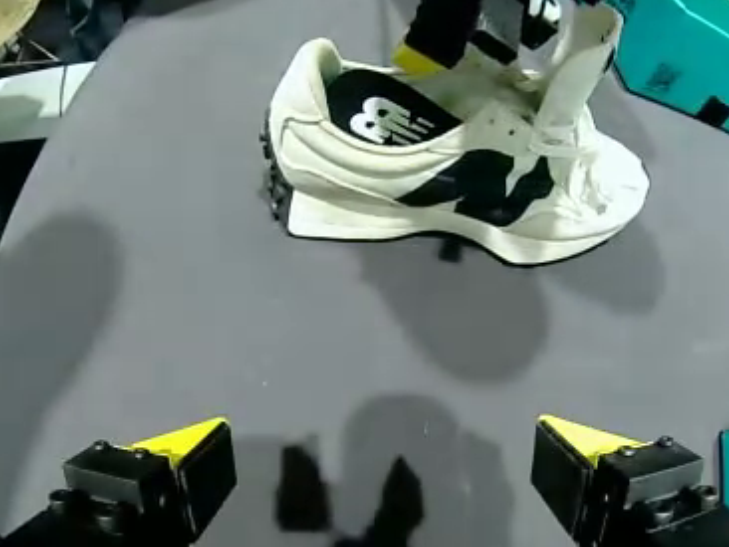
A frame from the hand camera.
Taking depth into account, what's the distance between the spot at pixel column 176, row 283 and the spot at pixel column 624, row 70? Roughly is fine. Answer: approx. 54 cm
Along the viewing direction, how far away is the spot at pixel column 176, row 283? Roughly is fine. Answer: approx. 26 cm
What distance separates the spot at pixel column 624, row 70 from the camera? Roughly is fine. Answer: approx. 41 cm
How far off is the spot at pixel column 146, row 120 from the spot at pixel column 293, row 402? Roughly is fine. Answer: approx. 27 cm
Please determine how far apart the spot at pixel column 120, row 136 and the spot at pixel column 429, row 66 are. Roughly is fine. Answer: approx. 27 cm
